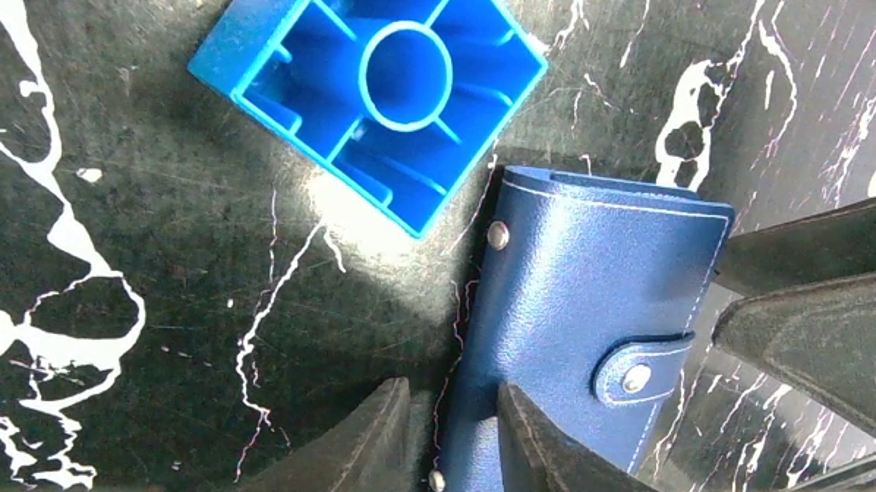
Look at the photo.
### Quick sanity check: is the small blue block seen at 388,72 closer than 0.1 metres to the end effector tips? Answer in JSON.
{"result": true}

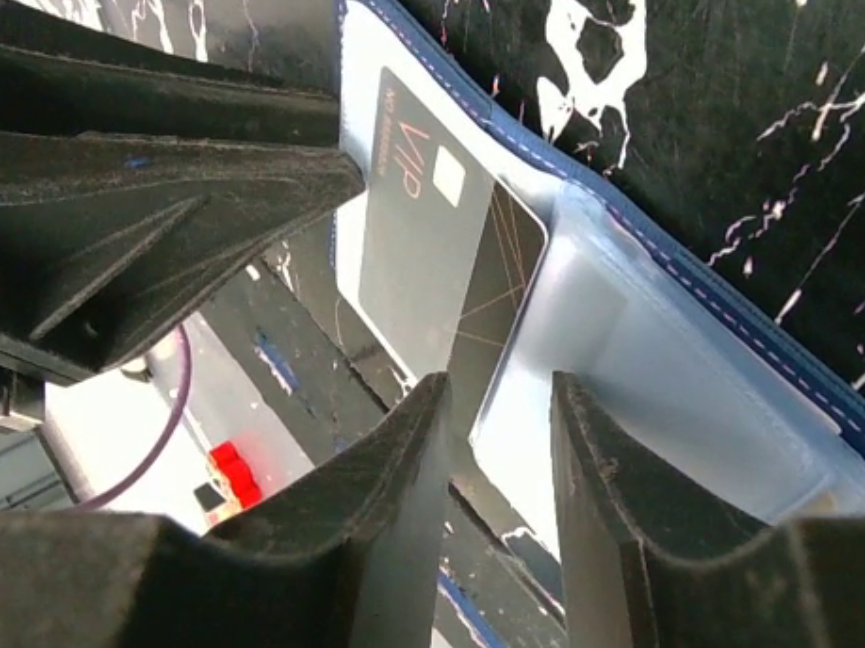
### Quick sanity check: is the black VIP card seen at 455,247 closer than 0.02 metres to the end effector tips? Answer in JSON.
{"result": false}

